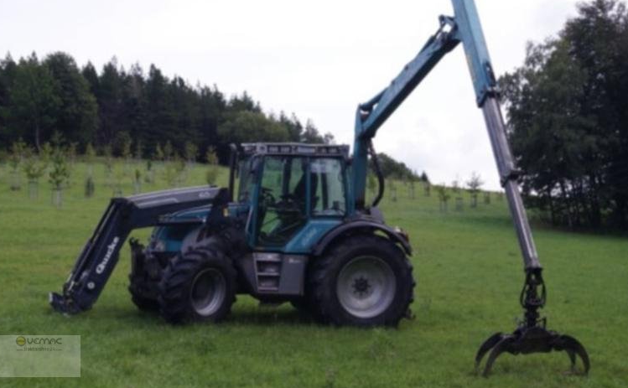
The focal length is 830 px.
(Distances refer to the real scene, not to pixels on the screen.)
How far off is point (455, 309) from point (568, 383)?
5.29 meters

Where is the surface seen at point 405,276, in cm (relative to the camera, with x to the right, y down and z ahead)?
(127, 115, 1154)

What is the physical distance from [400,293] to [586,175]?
33.1 m

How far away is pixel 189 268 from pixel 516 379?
13.9 feet

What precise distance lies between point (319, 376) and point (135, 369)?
6.03 feet

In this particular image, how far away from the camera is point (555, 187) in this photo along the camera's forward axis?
42999 millimetres

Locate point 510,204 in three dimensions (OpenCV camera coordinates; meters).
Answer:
(2.09, 0.12, 8.87)

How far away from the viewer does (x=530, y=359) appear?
9336 millimetres

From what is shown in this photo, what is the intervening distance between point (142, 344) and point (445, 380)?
11.3 feet

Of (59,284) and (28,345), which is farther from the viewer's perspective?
(59,284)

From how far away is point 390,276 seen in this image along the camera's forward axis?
11634 mm

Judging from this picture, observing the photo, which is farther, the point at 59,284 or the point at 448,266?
the point at 448,266

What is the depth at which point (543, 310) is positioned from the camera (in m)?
14.0

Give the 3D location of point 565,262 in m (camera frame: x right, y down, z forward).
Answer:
(7.09, 1.94, 23.48)

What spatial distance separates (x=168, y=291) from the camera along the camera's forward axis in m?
10.4

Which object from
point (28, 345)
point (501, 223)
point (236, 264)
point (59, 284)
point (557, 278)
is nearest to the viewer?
point (28, 345)

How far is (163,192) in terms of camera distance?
38.5 ft

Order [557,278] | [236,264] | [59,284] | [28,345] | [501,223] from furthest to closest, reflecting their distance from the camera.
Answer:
[501,223]
[557,278]
[59,284]
[236,264]
[28,345]

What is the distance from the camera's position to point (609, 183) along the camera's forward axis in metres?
41.6

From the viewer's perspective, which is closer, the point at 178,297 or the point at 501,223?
the point at 178,297

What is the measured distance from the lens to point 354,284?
1156cm

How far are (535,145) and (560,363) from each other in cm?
3228

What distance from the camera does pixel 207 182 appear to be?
4979 cm
